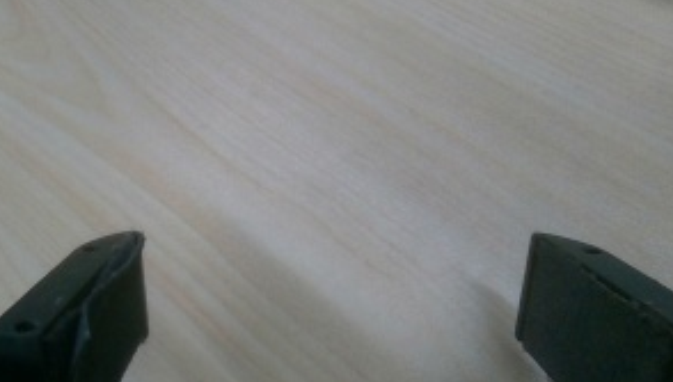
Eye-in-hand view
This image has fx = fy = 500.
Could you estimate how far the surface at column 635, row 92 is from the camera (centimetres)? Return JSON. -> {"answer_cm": 13.6}
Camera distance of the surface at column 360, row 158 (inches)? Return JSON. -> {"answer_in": 5.2}
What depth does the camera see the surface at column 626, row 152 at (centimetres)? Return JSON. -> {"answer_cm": 12.9}
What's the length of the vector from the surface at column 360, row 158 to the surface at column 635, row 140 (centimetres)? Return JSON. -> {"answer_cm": 6.7}
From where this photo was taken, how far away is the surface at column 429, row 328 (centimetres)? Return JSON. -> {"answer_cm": 11.2}
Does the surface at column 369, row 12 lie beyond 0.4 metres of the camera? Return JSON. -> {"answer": false}
